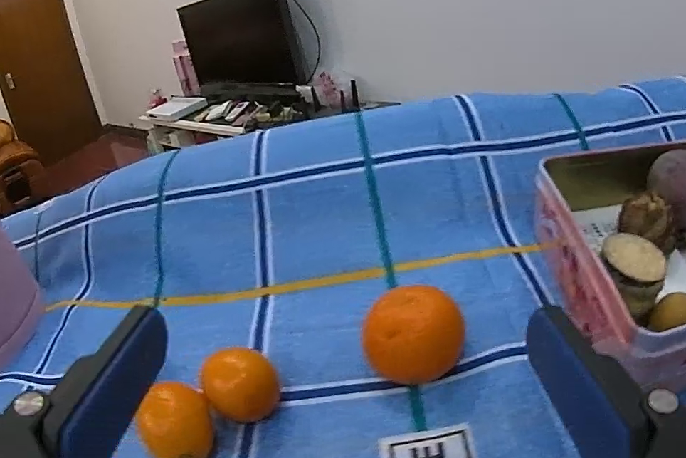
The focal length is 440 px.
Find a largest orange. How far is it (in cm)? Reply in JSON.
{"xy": [412, 335], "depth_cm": 17.4}
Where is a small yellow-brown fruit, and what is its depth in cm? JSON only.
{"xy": [674, 312], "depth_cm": 14.8}
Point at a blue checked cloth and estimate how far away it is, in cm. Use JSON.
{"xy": [285, 227], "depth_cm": 28.7}
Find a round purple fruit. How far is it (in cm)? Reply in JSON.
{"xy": [683, 190], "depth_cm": 20.0}
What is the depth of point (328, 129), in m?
0.320
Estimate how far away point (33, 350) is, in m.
0.234
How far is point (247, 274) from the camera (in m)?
0.272
